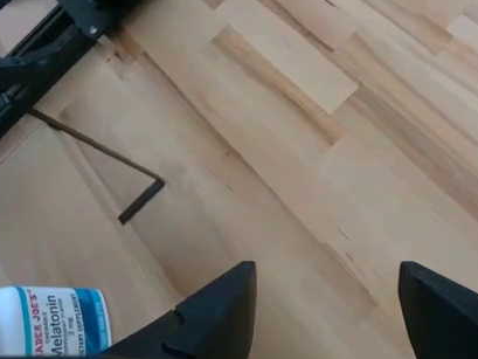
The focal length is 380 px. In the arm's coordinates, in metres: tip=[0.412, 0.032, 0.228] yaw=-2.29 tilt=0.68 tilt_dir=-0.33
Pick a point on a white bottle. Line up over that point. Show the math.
White bottle: pixel (16, 320)
Going straight down, the gripper lands at: (388, 298)
Gap right in the picture ≈ -0.152 m
Gap up in the picture ≈ -0.016 m
Picture right, in the arm's axes = (cos(yaw), sin(yaw)) = (cos(-2.29), sin(-2.29)) = (-0.659, -0.752)
Picture up, in the arm's axes = (-sin(yaw), cos(yaw)) = (0.752, -0.659)
Move = gap right × picture right + gap up × picture up = -0.152 × (-0.659, -0.752) + (-0.016) × (0.752, -0.659) = (0.088, 0.125) m
New position = tip + move = (0.412, 0.032) + (0.088, 0.125) = (0.500, 0.157) m
Distance to move = √(0.088² + 0.125²) = 0.153 m
Lined up before the move (within 0.02 m)? 0.153 ≥ 0.02, so no
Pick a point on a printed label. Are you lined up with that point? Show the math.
Printed label: pixel (67, 331)
Going straight down, the gripper lands at: (388, 298)
Gap right in the picture ≈ -0.150 m
Gap up in the picture ≈ -0.022 m
Picture right, in the arm's axes = (cos(yaw), sin(yaw)) = (cos(-2.29), sin(-2.29)) = (-0.659, -0.752)
Picture up, in the arm's axes = (-sin(yaw), cos(yaw)) = (0.752, -0.659)
Move = gap right × picture right + gap up × picture up = -0.150 × (-0.659, -0.752) + (-0.022) × (0.752, -0.659) = (0.082, 0.127) m
New position = tip + move = (0.412, 0.032) + (0.082, 0.127) = (0.494, 0.159) m
Distance to move = √(0.082² + 0.127²) = 0.151 m
Lined up (within 0.02 m)? 0.151 ≥ 0.02, so no
